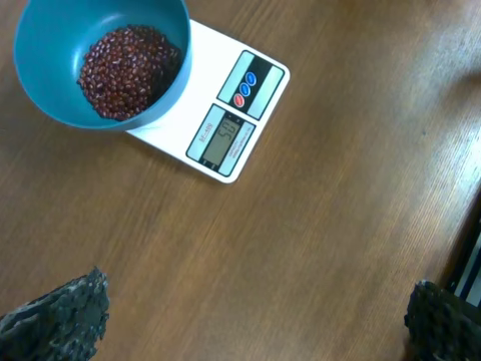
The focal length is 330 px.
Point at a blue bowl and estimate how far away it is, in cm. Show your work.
Location: (47, 45)
Opposite edges: (15, 65), (191, 65)
Size in pixels = 191 - 15 = 176 px
True size: about 16.5 cm
Depth = focal length * true size / size in pixels = 330 * 16.5 / 176 = 30.9 cm
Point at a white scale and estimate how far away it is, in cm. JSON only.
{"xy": [212, 55], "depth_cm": 37.5}
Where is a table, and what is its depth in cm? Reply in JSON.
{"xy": [344, 201], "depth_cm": 37.0}
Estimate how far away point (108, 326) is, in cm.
36.0
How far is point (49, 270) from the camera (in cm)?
37.2
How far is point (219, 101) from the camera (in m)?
0.370
